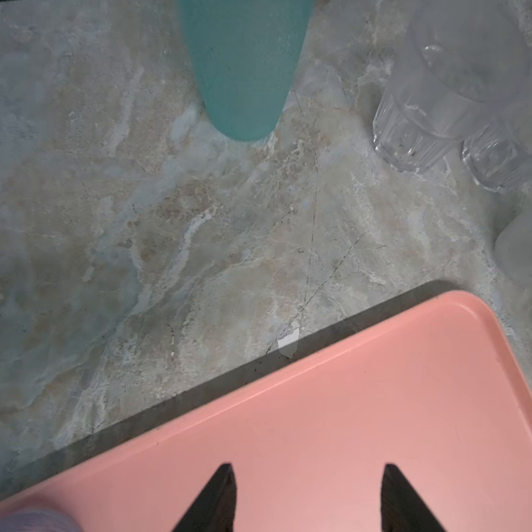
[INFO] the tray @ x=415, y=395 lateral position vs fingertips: right by 80 millimeters
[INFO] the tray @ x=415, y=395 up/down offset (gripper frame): down by 86 millimeters
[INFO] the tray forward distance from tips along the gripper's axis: 120 millimeters
